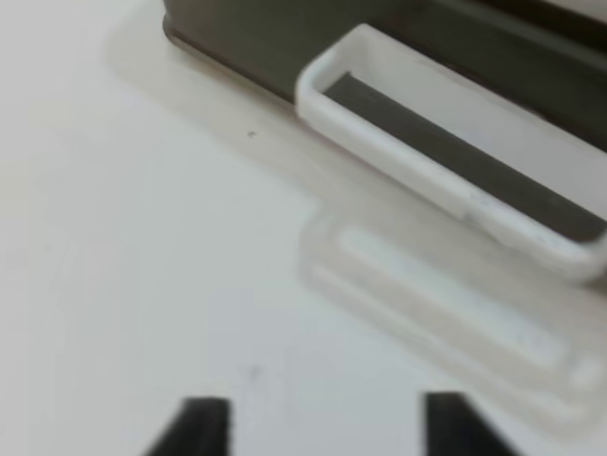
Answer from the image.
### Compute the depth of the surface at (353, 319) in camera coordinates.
27.8 cm

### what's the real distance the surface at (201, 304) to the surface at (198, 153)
6.3 cm

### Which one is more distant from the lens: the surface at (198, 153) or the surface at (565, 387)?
The surface at (198, 153)

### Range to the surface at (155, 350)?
26.7 cm

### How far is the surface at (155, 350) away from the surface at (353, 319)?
6.3 cm

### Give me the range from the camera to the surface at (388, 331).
27.5 cm

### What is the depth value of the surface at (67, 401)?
25.9 cm

